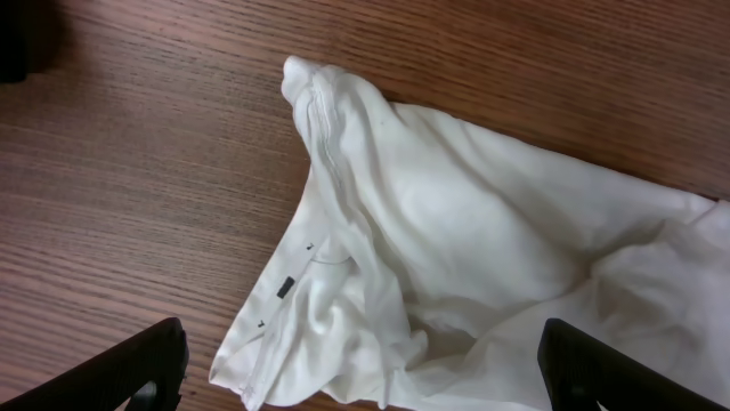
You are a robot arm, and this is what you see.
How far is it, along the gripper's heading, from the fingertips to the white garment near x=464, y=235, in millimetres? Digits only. 79
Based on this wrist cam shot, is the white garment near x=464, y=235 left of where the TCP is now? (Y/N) N
